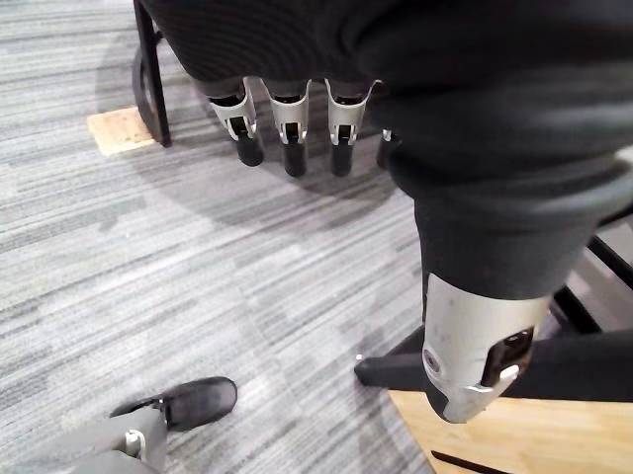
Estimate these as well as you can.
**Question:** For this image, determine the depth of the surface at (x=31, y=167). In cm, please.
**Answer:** 58.3 cm or so.

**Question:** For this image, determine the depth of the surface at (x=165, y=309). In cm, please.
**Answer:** 56.0 cm or so.

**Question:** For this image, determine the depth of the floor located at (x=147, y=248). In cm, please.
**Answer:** 59.1 cm or so.

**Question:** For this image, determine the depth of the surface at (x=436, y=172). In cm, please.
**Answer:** 6.5 cm or so.

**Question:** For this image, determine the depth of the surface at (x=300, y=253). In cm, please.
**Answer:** 67.8 cm or so.

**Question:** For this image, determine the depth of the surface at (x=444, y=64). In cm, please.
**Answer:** 5.0 cm or so.

